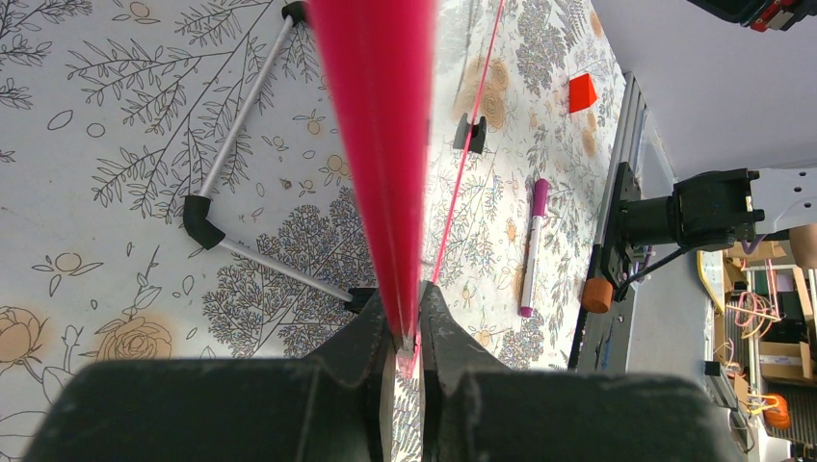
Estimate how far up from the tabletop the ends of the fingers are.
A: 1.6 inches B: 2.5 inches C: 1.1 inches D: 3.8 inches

D

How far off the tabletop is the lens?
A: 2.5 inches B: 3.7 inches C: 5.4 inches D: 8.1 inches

D

